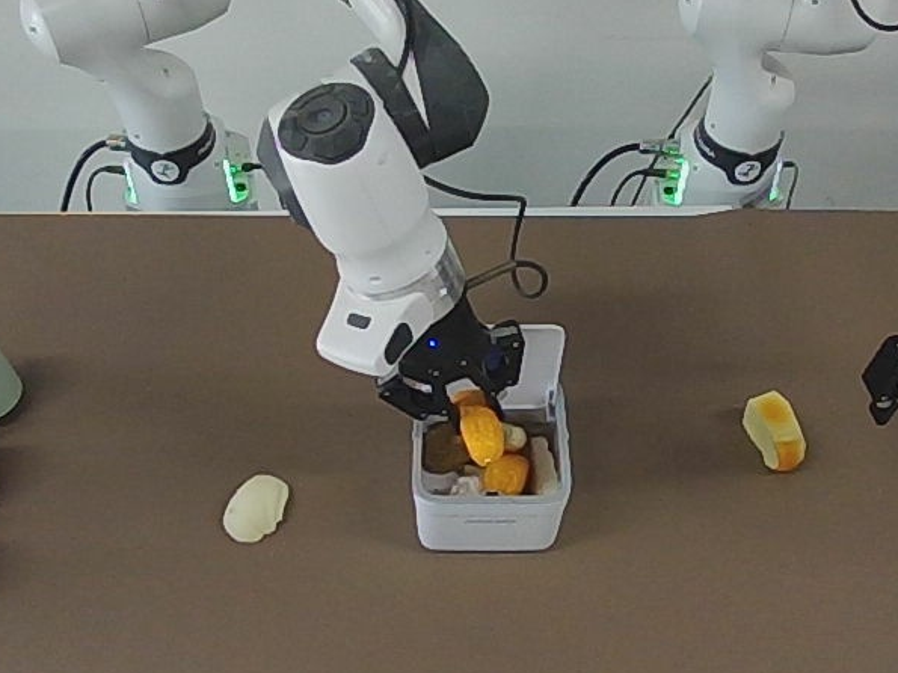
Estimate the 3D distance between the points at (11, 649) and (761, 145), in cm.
110.4
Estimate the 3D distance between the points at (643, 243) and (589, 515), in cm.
41.7
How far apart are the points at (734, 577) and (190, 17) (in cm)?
91.2
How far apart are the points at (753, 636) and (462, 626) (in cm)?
28.5
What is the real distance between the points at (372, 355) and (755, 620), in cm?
49.5
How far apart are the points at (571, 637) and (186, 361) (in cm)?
54.6
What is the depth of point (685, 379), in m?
1.092
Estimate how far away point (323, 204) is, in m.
0.624
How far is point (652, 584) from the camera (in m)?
0.939
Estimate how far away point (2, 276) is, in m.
1.159
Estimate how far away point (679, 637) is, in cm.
90.3
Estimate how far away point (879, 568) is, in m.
0.948
